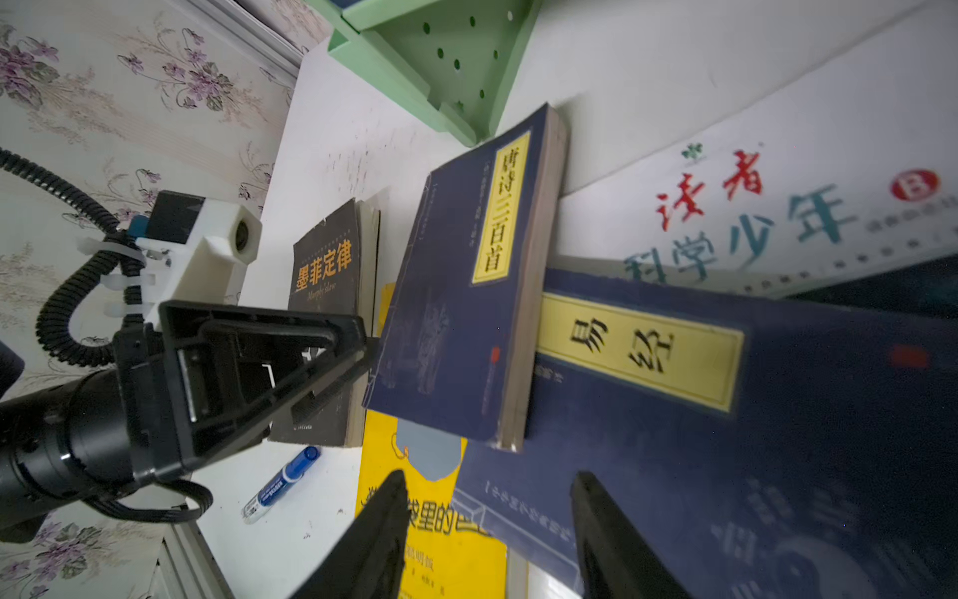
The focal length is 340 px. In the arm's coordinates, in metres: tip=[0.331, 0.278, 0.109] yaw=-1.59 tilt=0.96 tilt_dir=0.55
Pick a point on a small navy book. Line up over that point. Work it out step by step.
Small navy book: at (455, 311)
Spot straight below the gripper: (583, 456)
Error right in the picture ≈ -0.068 m
Error up in the picture ≈ 0.071 m
Picture right, in the arm's axes = (cos(yaw), sin(yaw)) = (cos(-1.59), sin(-1.59)) = (-0.019, -1.000)
Picture up, in the arm's axes = (-sin(yaw), cos(yaw)) = (1.000, -0.019)
Move = error right × picture right + error up × picture up = -0.068 × (-0.019, -1.000) + 0.071 × (1.000, -0.019) = (0.072, 0.067) m
Target = tip + move = (0.331, 0.278) + (0.072, 0.067) = (0.403, 0.345) m
Length of the move = √(0.072² + 0.067²) = 0.098 m
Lined up before moving (within 0.02 m)? 0.098 ≥ 0.02, so no
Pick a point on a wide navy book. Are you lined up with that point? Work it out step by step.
Wide navy book: at (726, 415)
Spot straight below the gripper: (583, 456)
Error right in the picture ≈ 0.057 m
Error up in the picture ≈ 0.017 m
Picture right, in the arm's axes = (cos(yaw), sin(yaw)) = (cos(-1.59), sin(-1.59)) = (-0.019, -1.000)
Picture up, in the arm's axes = (-sin(yaw), cos(yaw)) = (1.000, -0.019)
Move = error right × picture right + error up × picture up = 0.057 × (-0.019, -1.000) + 0.017 × (1.000, -0.019) = (0.016, -0.057) m
Target = tip + move = (0.331, 0.278) + (0.016, -0.057) = (0.347, 0.221) m
Length of the move = √(0.016² + (-0.057)²) = 0.059 m
Lined up (within 0.02 m)? 0.059 ≥ 0.02, so no
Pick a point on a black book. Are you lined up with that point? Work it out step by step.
Black book: at (323, 280)
Spot straight below the gripper: (583, 456)
Error right in the picture ≈ -0.270 m
Error up in the picture ≈ 0.138 m
Picture right, in the arm's axes = (cos(yaw), sin(yaw)) = (cos(-1.59), sin(-1.59)) = (-0.019, -1.000)
Picture up, in the arm's axes = (-sin(yaw), cos(yaw)) = (1.000, -0.019)
Move = error right × picture right + error up × picture up = -0.270 × (-0.019, -1.000) + 0.138 × (1.000, -0.019) = (0.143, 0.267) m
Target = tip + move = (0.331, 0.278) + (0.143, 0.267) = (0.474, 0.545) m
Length of the move = √(0.143² + 0.267²) = 0.303 m
Lined up (within 0.02 m)? 0.303 ≥ 0.02, so no
